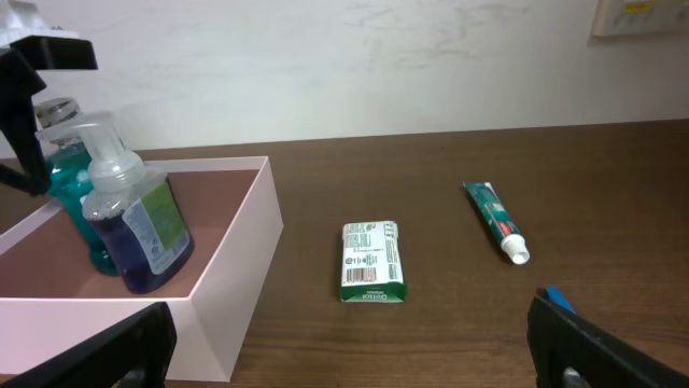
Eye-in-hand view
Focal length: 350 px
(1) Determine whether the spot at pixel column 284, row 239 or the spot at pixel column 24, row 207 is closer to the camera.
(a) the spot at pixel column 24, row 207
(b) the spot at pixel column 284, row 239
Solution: (b) the spot at pixel column 284, row 239
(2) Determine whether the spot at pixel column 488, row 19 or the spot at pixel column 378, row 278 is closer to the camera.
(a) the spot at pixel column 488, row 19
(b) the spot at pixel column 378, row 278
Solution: (b) the spot at pixel column 378, row 278
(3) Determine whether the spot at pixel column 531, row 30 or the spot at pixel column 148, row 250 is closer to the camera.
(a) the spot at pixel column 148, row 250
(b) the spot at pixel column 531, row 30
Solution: (a) the spot at pixel column 148, row 250
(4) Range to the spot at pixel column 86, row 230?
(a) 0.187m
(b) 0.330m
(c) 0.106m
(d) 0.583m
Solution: (b) 0.330m
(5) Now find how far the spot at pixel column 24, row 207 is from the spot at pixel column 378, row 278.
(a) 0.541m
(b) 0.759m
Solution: (a) 0.541m
